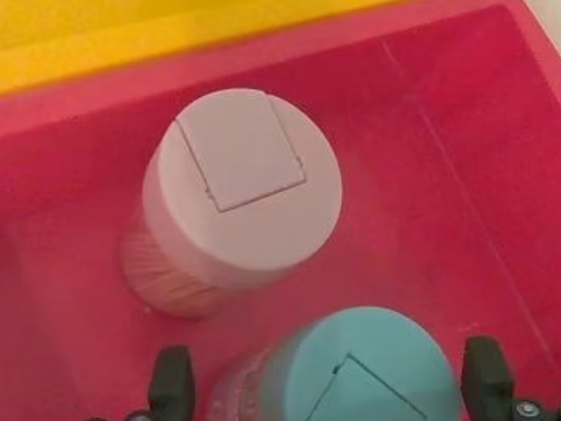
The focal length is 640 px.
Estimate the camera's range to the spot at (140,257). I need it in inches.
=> 7.8
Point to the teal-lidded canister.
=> (348,399)
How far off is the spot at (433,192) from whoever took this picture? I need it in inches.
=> 11.2
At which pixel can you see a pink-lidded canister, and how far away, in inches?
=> (238,171), 6.4 inches
